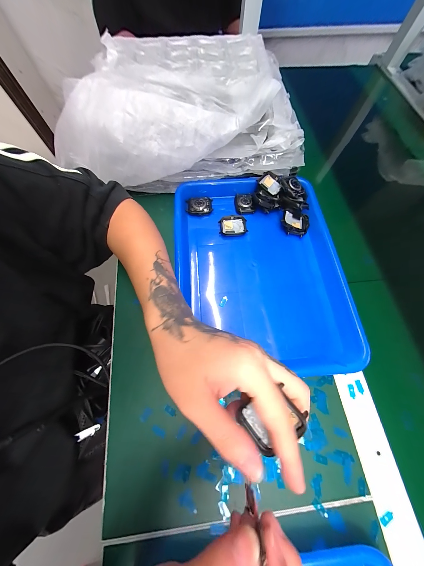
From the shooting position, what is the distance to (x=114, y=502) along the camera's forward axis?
0.220 metres

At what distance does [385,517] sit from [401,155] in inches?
28.24

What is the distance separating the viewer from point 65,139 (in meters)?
0.287

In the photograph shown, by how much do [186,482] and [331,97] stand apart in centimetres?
108.8

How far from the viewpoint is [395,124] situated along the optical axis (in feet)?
1.849

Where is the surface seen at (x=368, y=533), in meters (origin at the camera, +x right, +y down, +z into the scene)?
(0.168, 0.268, 0.209)

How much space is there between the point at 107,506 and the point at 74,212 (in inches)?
13.29

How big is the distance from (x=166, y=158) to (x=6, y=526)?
486 mm

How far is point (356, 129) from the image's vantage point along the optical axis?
26.71 inches

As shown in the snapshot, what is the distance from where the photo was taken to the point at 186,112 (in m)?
0.275

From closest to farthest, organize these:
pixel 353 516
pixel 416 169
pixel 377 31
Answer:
pixel 353 516, pixel 416 169, pixel 377 31

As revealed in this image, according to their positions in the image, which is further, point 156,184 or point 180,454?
point 156,184

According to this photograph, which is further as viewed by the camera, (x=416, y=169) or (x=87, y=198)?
(x=416, y=169)

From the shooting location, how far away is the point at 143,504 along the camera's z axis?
21.9 cm

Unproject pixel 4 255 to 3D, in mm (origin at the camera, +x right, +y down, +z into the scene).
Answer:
(-223, -29, 210)

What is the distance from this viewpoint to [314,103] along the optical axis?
69.1 cm

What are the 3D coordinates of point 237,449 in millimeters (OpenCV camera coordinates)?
(17, 107, 126)

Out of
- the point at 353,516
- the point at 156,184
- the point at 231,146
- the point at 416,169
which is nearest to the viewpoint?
the point at 353,516

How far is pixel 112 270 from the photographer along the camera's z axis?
1.032 meters

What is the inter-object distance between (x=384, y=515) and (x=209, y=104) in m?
0.554

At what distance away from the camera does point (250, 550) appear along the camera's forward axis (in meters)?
0.104

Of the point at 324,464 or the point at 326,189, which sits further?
the point at 326,189

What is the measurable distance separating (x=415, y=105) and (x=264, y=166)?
0.547 m
